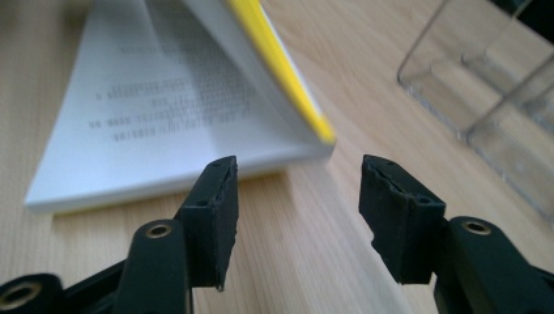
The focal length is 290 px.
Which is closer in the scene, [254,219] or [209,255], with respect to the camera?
[209,255]

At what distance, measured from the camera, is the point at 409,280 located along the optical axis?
7.6 centimetres

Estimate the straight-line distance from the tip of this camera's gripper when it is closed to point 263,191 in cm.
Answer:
6.4

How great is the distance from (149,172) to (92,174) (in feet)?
0.10

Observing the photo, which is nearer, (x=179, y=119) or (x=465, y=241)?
(x=465, y=241)

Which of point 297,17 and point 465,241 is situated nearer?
point 465,241

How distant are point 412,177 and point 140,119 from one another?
0.16m

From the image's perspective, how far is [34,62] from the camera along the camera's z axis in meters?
0.20

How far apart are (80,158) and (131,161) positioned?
1.09 inches

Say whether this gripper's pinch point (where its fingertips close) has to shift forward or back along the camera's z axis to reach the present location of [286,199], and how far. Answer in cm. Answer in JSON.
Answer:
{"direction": "forward", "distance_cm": 6.0}

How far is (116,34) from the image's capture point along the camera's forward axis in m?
0.23

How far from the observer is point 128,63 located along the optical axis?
21.2cm

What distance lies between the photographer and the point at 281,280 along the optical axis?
0.14m

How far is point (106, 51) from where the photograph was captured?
21.6cm

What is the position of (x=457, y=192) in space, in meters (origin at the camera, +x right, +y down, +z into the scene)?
(0.128, 0.025, 0.199)

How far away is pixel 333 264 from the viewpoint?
0.505 feet

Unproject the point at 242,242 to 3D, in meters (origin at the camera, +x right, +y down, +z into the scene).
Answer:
(-0.018, 0.046, 0.152)

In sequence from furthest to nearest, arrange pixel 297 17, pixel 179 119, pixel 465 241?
pixel 297 17 > pixel 179 119 > pixel 465 241

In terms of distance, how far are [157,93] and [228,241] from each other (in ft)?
0.50

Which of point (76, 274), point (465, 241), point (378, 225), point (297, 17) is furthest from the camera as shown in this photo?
point (297, 17)

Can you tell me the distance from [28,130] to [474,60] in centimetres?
40.6

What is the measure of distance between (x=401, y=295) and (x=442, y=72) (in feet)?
0.76

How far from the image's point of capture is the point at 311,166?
0.622 feet

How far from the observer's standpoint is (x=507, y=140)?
0.24 meters

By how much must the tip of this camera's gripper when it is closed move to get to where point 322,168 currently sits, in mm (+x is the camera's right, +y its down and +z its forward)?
(22, 1, 78)

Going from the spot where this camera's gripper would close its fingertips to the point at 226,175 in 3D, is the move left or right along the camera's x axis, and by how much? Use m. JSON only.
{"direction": "left", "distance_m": 0.024}

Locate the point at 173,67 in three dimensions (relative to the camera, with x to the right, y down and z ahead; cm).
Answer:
(-7.8, -6.8, 21.5)
